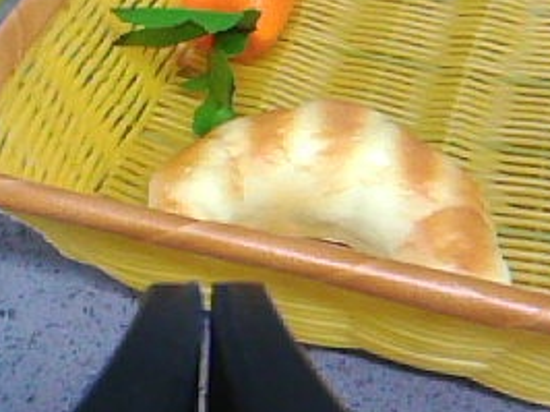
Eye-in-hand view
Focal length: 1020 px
The camera's distance to point 158,303 comes out to 10.6 centimetres.
In camera coordinates, point 522,303 has a depth of 24.2 centimetres.
Point 154,17 appears at a camera distance of 34.2 centimetres.
The distance between the lens and point 513,189 is 36.8 centimetres.
Weighing point 447,36 against point 236,27 for camera distance, the nearer is point 236,27.
From the lens, point 234,21 is about 35.5 centimetres away.
The distance from point 234,21 to point 236,27 is 0.8 centimetres.
Point 513,189 and point 522,303 are 13.2 centimetres apart.
